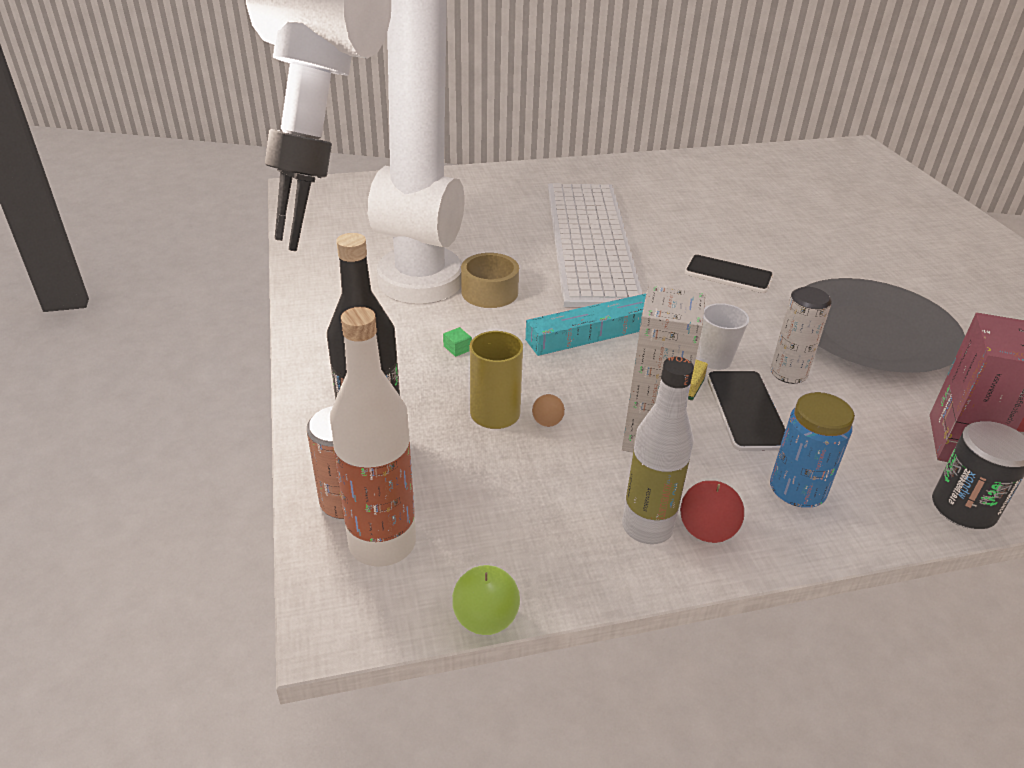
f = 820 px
Prompt: What's the z-distance of the can located at (800,334) from the camera in m?
Response: 1.11

Prompt: From this vantage point, how far off is the box located at (981,382) in m?
Response: 0.96

Prompt: What depth would a depth sensor at the camera report for the bottle located at (660,458) in m?
Response: 0.84

Prompt: the depth at the point at (255,41) in m?
Response: 3.70

Prompt: The point at (378,280) vs the point at (481,592): is the first one farther from the camera? True or false?
Response: True.

Prompt: distance camera the point at (211,629)
[m]
Response: 1.86

Prompt: Please compute the straight-line distance between the can located at (800,334) and the box located at (981,382). [m]
Response: 0.23

Prompt: the point at (2,516) further than 1.7 meters from cam
True or false?
Response: True.

